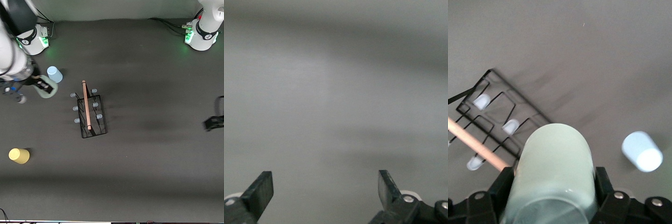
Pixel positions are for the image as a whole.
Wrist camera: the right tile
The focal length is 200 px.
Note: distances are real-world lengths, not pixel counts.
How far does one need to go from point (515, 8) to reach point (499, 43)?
0.264 feet

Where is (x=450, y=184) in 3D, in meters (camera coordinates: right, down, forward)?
(-0.286, 0.190, 0.520)

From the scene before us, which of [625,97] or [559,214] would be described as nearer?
[559,214]

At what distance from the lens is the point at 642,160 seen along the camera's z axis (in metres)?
0.431

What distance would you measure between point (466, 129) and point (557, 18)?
33.5 cm

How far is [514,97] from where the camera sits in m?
0.466

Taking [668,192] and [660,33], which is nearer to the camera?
[660,33]

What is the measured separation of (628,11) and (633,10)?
11 millimetres

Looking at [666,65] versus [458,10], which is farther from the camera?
[666,65]

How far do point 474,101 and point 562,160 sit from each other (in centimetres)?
38.9

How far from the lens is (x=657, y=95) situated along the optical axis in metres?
0.486

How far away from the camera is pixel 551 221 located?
0.114 m

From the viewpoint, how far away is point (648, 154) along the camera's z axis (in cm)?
42.5

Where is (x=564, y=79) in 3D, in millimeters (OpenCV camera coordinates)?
(10, -75, 461)

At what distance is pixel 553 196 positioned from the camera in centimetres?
11.2

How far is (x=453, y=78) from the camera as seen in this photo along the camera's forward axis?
1.463 ft

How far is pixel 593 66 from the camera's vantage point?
457 mm
